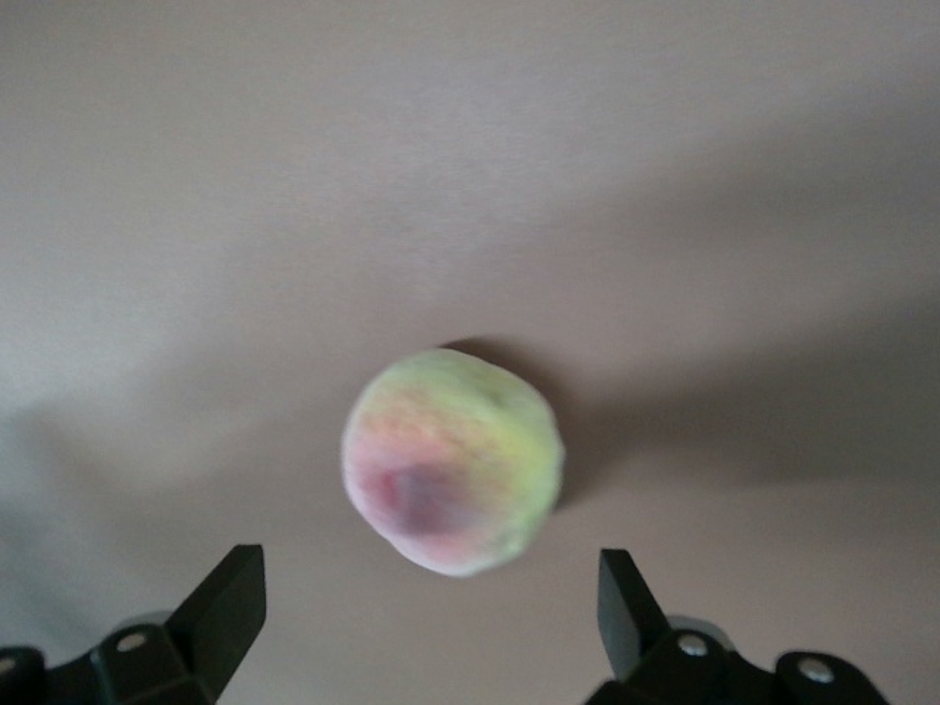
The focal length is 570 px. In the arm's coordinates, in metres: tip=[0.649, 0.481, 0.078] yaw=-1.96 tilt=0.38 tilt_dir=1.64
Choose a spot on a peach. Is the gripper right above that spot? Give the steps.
Peach: at (451, 444)
Going straight down, the gripper lands at: (455, 531)
Error right in the picture ≈ -0.003 m
Error up in the picture ≈ 0.027 m
Picture right, in the arm's axes = (cos(yaw), sin(yaw)) = (cos(-1.96), sin(-1.96)) = (-0.379, -0.925)
Picture up, in the arm's axes = (-sin(yaw), cos(yaw)) = (0.925, -0.379)
Move = error right × picture right + error up × picture up = -0.003 × (-0.379, -0.925) + 0.027 × (0.925, -0.379) = (0.026, -0.007) m
Target = tip + move = (0.649, 0.481) + (0.026, -0.007) = (0.675, 0.474) m
Distance to move = √(0.026² + (-0.007)²) = 0.027 m
Lined up (within 0.02 m)? 0.027 ≥ 0.02, so no
